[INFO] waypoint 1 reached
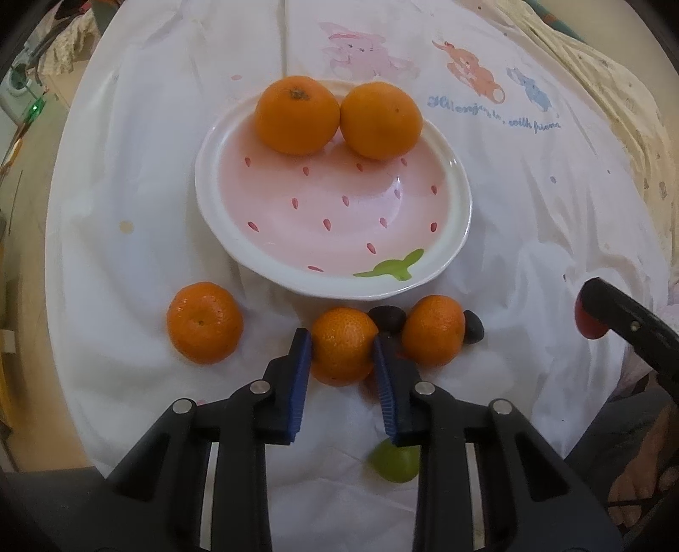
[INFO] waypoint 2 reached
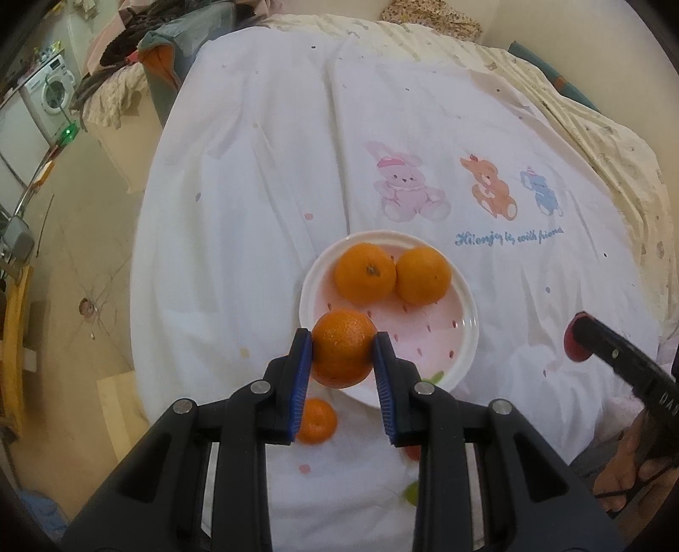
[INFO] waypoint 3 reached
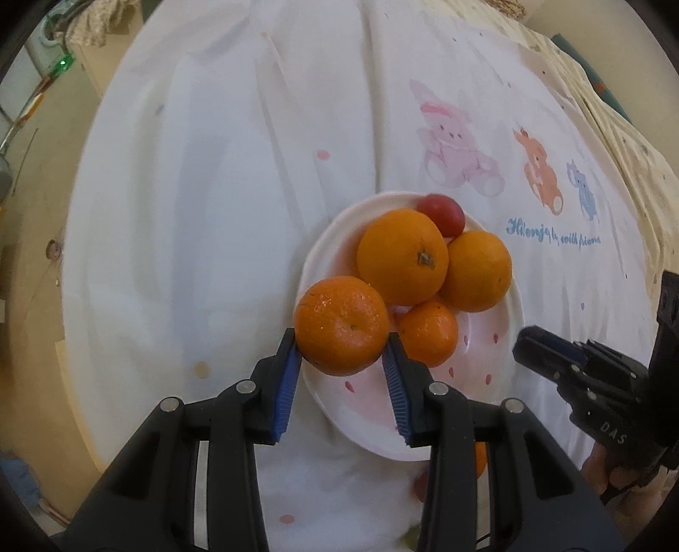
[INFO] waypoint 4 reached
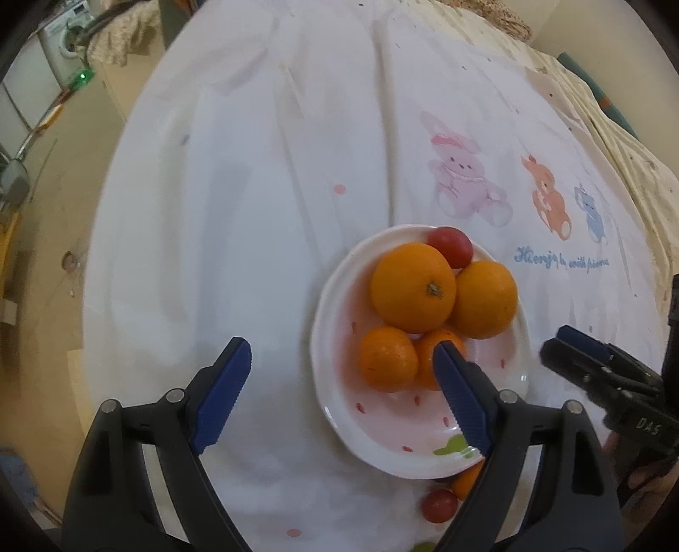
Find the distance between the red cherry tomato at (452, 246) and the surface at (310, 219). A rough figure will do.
Measured in 3D, the distance from the red cherry tomato at (452, 246) to the surface at (310, 219) is 109 mm.
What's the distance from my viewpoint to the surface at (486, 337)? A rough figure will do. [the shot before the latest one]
The camera sees the surface at (486, 337) at a depth of 201 mm.
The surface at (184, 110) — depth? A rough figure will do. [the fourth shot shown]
In camera coordinates, the surface at (184, 110) has a depth of 168 mm.
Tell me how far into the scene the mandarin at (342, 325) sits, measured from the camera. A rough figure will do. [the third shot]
The mandarin at (342, 325) appears at a camera distance of 100 mm.
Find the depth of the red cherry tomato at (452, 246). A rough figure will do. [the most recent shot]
The camera sees the red cherry tomato at (452, 246) at a depth of 184 mm.
